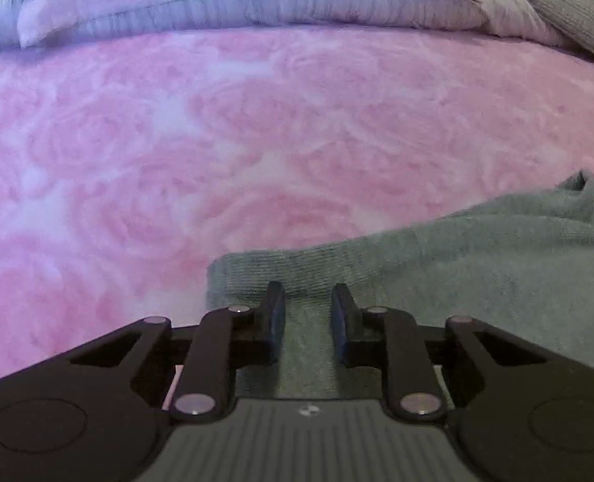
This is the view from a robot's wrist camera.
Tell me the distance from the camera to the point at x=82, y=60. Use millimetres.
393 mm
Please tell me whether the point at x=136, y=403 or the point at x=145, y=160 is farther from the camera.
the point at x=145, y=160
If you measured straight from the point at x=136, y=403 to the point at x=559, y=204 with a ruler, what would you get (millimetres)?
240 mm
Between the point at x=272, y=414 and the point at x=559, y=204, which is nearer the lens?
the point at x=272, y=414
Which one's further back, the point at x=43, y=155 or the point at x=418, y=405?
the point at x=43, y=155
Estimate how far the point at x=145, y=160 lies from the point at x=418, y=405 in the physical scene. Use millimetres.
249 mm
